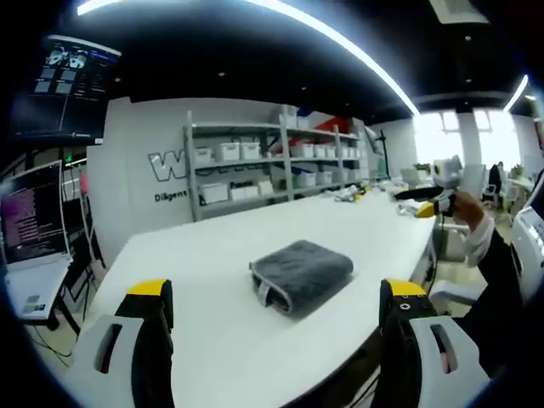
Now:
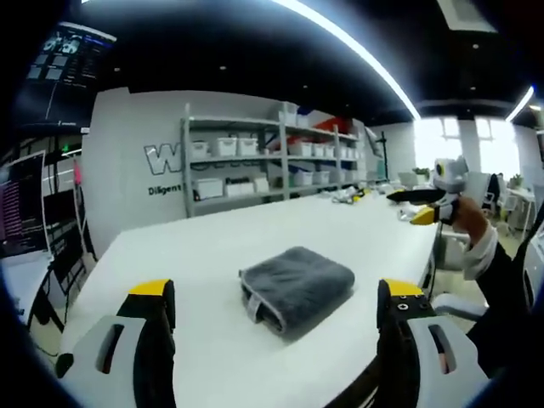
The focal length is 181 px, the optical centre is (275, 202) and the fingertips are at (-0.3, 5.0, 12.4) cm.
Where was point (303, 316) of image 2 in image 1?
[308, 297]
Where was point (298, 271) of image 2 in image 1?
[303, 259]
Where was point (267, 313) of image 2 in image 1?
[275, 296]
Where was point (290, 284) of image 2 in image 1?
[295, 270]
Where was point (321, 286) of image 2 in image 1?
[324, 271]
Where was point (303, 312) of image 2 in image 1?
[307, 293]
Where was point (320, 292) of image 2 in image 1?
[323, 276]
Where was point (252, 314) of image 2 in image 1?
[262, 298]
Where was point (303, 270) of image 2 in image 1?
[306, 259]
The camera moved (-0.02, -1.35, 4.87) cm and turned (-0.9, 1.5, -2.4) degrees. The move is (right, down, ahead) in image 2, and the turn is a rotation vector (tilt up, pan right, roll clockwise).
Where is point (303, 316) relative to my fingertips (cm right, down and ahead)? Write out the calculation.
Match in image 1: (308, 297)
Lens distortion: too large to triangulate
Depth ≈ 23.7 cm
Right of the camera ≈ 4.3 cm
Down from the camera ≈ 17.6 cm
From the fingertips = (right, down, depth) - fingertips = (4.3, 17.6, 23.7) - (-0.3, 5.0, 12.4) = (4.6, 12.6, 11.3) cm
Between the fingers? no
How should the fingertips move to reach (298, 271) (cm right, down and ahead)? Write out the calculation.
Match in image 1: (303, 259)
Lens distortion: too large to triangulate
Depth ≈ 34.4 cm
Right of the camera ≈ 4.7 cm
Down from the camera ≈ 13.8 cm
From the fingertips = (right, down, depth) - fingertips = (4.7, 13.8, 34.4) - (-0.3, 5.0, 12.4) = (5.0, 8.8, 22.0) cm
Between the fingers? no
